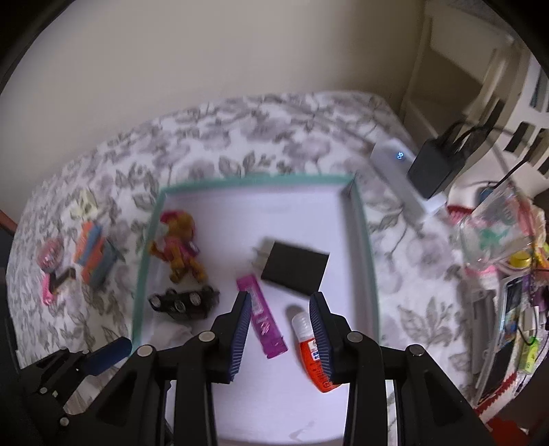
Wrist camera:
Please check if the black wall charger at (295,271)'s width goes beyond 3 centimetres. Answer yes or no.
Yes
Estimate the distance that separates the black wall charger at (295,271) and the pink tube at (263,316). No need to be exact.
Straight line: 5 centimetres.
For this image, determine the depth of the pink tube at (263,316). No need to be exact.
About 18 centimetres.
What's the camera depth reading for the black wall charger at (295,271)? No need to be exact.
That's 18 centimetres.
